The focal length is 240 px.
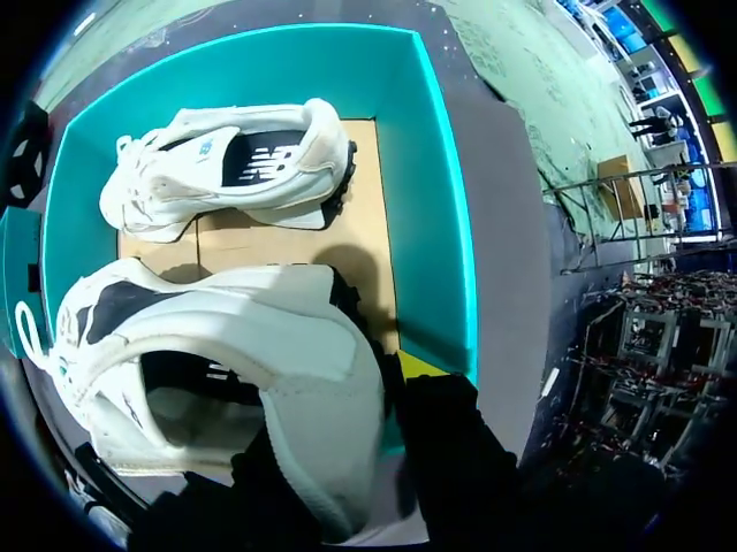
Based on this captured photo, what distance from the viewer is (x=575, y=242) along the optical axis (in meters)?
1.401

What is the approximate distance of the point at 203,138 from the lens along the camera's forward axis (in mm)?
135

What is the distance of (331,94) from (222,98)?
0.107 meters

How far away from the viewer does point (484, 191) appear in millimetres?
292

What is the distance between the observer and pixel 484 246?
0.292 metres

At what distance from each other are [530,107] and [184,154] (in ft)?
6.967

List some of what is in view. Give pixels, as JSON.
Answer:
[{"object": "white shoe", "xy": [230, 345]}]

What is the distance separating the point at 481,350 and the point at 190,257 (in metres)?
0.376

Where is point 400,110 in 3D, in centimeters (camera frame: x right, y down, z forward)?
(2.3, -13.1, 17.8)

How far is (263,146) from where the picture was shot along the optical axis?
0.597 ft

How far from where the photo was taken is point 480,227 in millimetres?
291

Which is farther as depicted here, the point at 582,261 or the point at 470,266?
the point at 582,261

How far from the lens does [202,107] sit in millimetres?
155

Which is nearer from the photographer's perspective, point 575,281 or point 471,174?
point 471,174

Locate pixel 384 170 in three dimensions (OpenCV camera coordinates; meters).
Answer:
(0.011, -0.098, 0.243)

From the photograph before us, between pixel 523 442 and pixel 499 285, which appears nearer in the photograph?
pixel 499 285

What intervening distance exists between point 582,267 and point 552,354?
0.732 meters

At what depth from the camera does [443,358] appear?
159 millimetres
